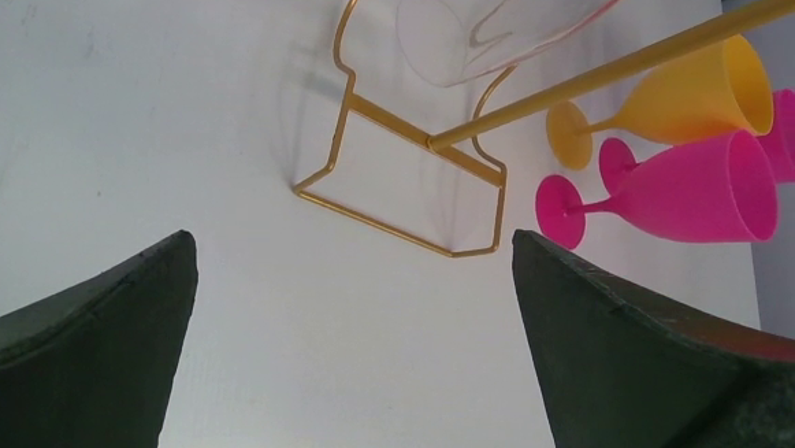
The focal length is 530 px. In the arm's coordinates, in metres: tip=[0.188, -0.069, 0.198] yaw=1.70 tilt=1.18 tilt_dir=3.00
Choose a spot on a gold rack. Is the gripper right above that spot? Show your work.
Gold rack: pixel (565, 93)
Where the gripper would land: (175, 274)
Error right in the picture ≈ 0.157 m
Error up in the picture ≈ 0.090 m
Picture right, in the arm's axes = (cos(yaw), sin(yaw)) = (cos(1.70), sin(1.70)) = (-0.129, 0.992)
Picture up, in the arm's axes = (-sin(yaw), cos(yaw)) = (-0.992, -0.129)
Move = error right · picture right + error up · picture up = 0.157 · (-0.129, 0.992) + 0.090 · (-0.992, -0.129) = (-0.110, 0.144) m
New position = tip + move = (0.188, -0.069) + (-0.110, 0.144) = (0.078, 0.075) m
Length of the move = √((-0.110)² + 0.144²) = 0.181 m
Lined up (within 0.02 m)? 0.181 ≥ 0.02, so no
